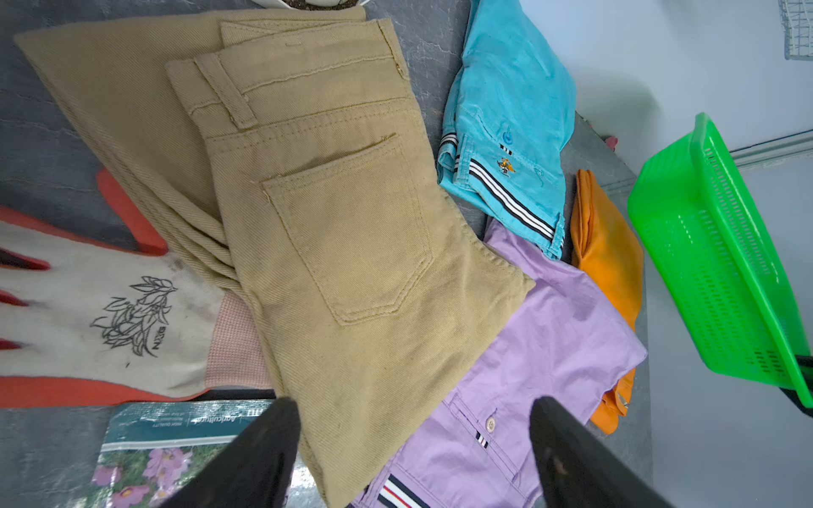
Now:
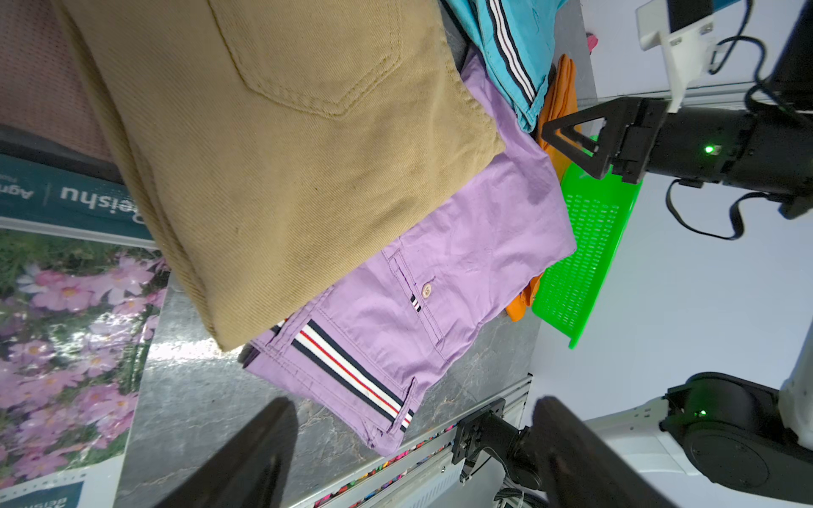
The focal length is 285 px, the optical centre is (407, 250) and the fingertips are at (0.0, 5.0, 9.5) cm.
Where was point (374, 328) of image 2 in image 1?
[444, 474]
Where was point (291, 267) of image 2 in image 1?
[373, 436]
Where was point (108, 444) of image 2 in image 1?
out of view
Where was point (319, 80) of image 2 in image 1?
[380, 294]
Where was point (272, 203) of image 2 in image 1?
[358, 395]
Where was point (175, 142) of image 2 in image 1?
[307, 385]
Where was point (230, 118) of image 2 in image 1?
[332, 351]
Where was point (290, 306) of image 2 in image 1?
[374, 469]
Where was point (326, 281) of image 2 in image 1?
[399, 442]
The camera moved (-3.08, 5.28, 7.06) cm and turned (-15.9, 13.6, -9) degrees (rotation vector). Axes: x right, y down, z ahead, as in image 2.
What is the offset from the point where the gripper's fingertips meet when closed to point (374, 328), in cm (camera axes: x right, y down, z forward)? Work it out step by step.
Same point in image 1: (444, 474)
Lens distortion: small, but non-square pixels can throw off triangulation
Estimated depth ~ 23.7 cm
Right of the camera ~ -2.8 cm
Down from the camera ~ 6.1 cm
From the fingertips = (right, down, depth) - fingertips = (-2.8, 6.1, 23.7) - (0.0, 5.0, 9.5) = (-2.8, 1.1, 14.2) cm
Between the fingers? no
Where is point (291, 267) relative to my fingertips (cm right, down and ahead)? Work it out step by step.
Same point in image 1: (373, 436)
Lens distortion: small, but non-square pixels can throw off triangulation
Estimated depth ~ 16.4 cm
Right of the camera = (x - centre x) * depth / focal length = (291 - 407) * 16.4 / 285 = -6.7 cm
Down from the camera = (y - centre y) * depth / focal length = (267 - 250) * 16.4 / 285 = 1.0 cm
From the fingertips = (right, down, depth) - fingertips = (-6.7, 1.0, 16.4) - (0.0, 5.0, 9.5) = (-6.7, -4.0, 6.9) cm
Between the fingers? no
